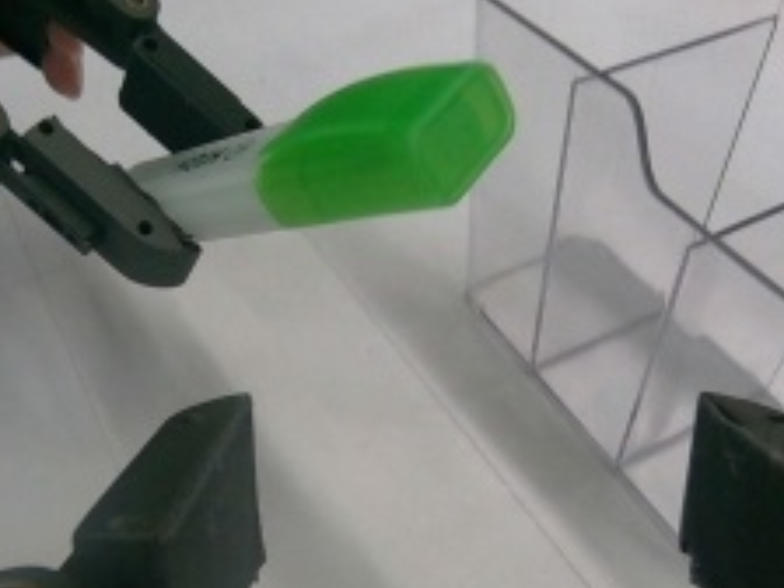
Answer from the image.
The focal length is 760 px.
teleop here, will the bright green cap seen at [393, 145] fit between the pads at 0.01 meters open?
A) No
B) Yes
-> A) No
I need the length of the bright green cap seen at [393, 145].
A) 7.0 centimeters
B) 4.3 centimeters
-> B) 4.3 centimeters
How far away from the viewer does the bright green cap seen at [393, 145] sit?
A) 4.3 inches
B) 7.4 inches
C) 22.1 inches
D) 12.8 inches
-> A) 4.3 inches
